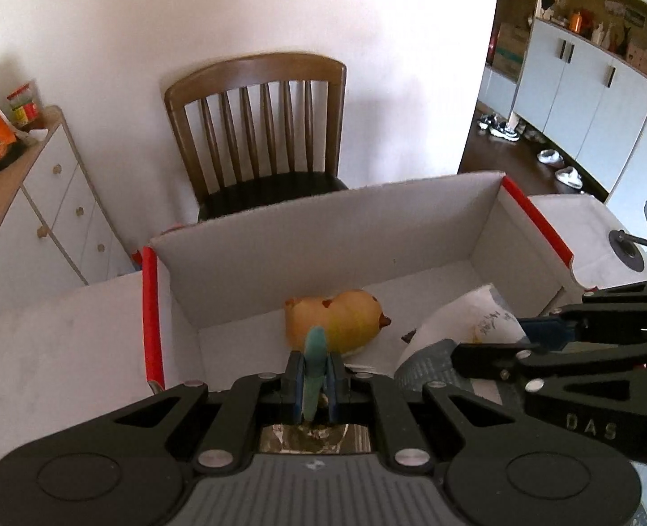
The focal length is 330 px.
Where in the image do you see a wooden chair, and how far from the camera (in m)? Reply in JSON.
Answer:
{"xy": [263, 132], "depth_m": 0.748}

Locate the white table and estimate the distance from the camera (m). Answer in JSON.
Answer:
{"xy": [49, 347], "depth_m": 0.242}

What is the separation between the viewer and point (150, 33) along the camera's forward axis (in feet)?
1.551

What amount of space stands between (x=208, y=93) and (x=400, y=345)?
0.641 metres

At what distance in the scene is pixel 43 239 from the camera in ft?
1.518

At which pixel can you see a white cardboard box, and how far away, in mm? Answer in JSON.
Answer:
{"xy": [317, 231], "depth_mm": 228}

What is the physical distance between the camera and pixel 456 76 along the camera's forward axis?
2.406 feet

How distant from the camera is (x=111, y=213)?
732mm

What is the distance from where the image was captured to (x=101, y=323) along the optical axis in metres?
0.264

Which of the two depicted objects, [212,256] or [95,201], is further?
[95,201]

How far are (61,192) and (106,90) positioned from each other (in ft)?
0.776

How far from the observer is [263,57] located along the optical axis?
1.995 feet

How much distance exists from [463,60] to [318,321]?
824 mm

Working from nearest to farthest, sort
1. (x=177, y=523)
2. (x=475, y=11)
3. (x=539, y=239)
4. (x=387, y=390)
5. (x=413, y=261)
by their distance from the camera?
(x=177, y=523) → (x=387, y=390) → (x=539, y=239) → (x=413, y=261) → (x=475, y=11)

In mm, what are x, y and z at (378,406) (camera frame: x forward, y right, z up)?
(79, 14, -36)

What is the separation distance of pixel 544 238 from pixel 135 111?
74.1cm

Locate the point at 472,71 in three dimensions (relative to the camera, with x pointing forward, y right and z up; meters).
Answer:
(0.721, 0.395, 0.517)

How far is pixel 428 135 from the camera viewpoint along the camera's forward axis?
868 millimetres

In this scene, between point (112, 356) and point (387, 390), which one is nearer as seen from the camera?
point (387, 390)

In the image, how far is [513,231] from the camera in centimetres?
24.0

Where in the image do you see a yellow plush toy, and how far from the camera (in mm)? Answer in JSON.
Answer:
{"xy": [344, 318], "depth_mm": 222}
